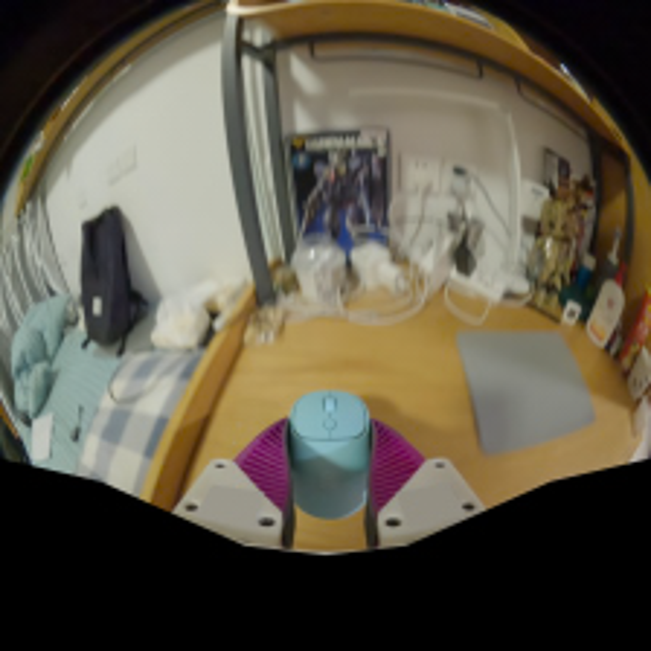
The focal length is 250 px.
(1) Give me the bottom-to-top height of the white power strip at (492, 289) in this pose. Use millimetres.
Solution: About 42 mm
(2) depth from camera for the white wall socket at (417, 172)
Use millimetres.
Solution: About 446 mm
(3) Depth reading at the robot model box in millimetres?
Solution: About 422 mm
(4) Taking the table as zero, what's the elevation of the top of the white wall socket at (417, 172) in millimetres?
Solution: About 237 mm
